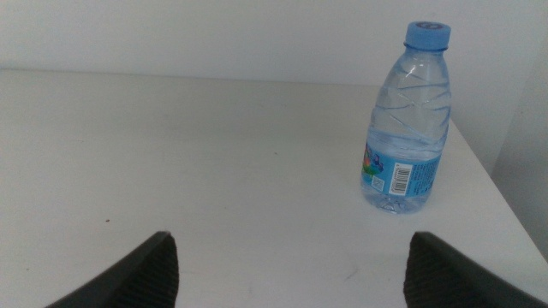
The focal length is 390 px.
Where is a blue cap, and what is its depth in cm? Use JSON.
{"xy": [426, 37], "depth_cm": 28.7}
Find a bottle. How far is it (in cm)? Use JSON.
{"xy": [409, 115], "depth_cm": 31.4}
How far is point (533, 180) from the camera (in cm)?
57.4
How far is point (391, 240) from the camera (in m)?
0.334
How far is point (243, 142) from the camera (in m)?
0.466
